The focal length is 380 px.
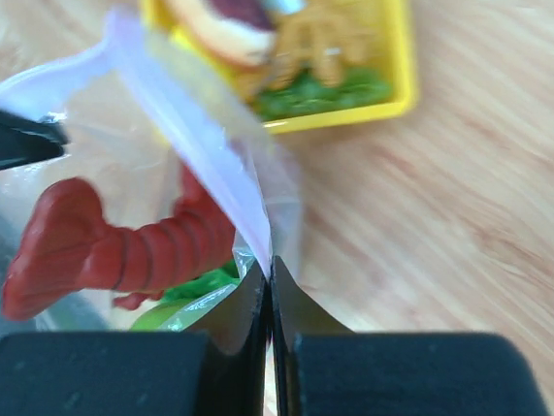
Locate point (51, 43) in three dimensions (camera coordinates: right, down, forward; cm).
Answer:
(-28.4, -20.8, 46.6)

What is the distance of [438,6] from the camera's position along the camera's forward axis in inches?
14.66

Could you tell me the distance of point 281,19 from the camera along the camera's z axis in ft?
1.119

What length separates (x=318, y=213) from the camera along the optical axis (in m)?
0.403

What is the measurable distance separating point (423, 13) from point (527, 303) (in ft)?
0.995

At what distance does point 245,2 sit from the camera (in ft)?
1.086

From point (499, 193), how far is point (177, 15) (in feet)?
1.150

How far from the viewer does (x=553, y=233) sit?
35.7 centimetres

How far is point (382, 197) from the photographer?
0.389 metres

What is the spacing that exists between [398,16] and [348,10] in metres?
0.083

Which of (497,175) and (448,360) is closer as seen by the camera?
(448,360)

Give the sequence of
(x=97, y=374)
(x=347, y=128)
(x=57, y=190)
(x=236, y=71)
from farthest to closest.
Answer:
1. (x=347, y=128)
2. (x=236, y=71)
3. (x=57, y=190)
4. (x=97, y=374)

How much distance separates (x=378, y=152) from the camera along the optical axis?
1.274 feet

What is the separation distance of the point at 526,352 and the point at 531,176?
171mm

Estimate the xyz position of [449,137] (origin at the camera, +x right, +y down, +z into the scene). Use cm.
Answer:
(17.1, -7.0, 37.4)

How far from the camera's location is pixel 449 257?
0.377m

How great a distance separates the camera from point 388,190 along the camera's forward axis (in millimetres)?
387

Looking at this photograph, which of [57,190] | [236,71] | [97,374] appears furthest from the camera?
[236,71]

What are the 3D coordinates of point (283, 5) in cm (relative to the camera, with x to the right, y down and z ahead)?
(0.6, -19.1, 35.4)

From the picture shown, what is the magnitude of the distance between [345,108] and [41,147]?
274mm

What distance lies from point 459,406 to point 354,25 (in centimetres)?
34.1

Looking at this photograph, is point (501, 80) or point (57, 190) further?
point (501, 80)

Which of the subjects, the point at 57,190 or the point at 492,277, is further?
the point at 492,277
